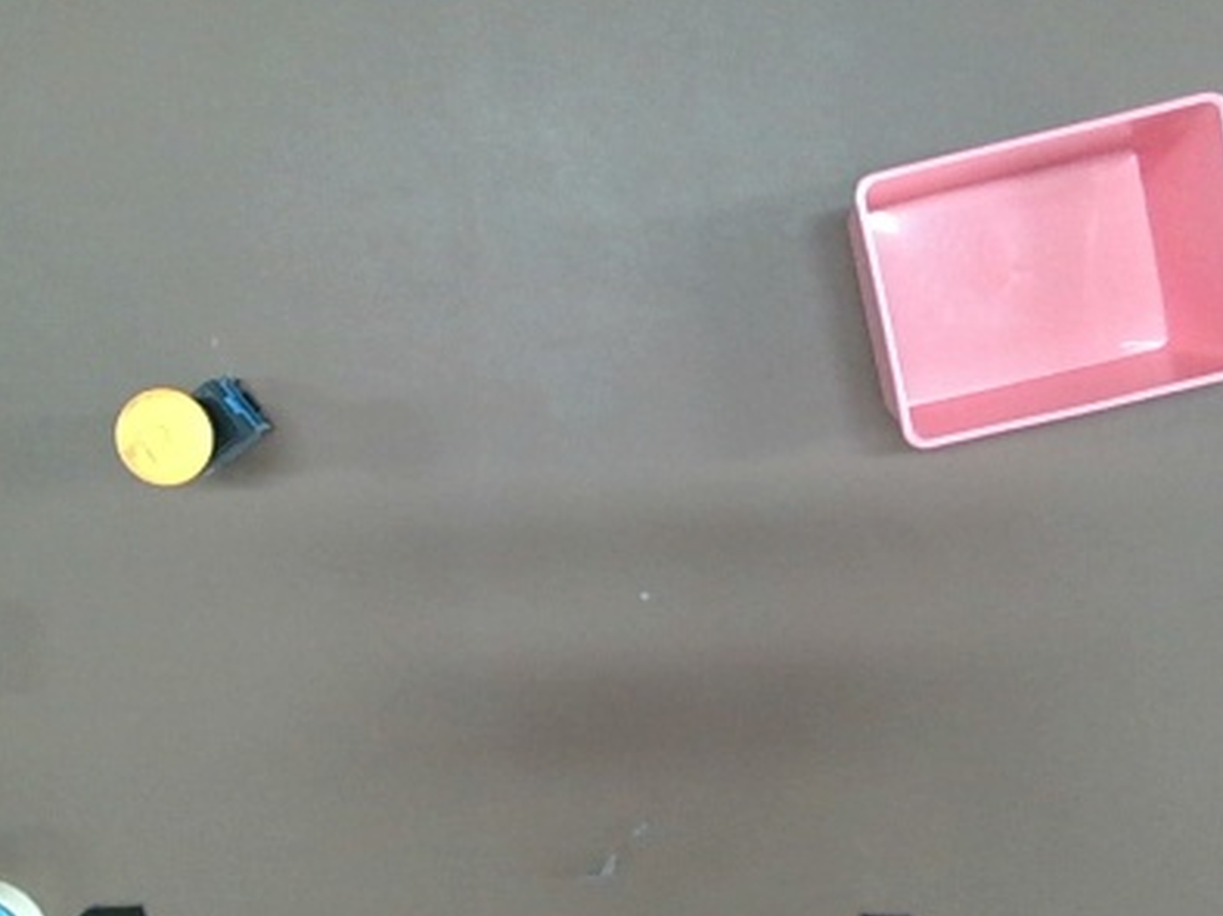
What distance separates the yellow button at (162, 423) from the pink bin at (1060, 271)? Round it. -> 39 cm
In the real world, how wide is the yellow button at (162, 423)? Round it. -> 4 cm
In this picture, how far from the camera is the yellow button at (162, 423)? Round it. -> 47 cm
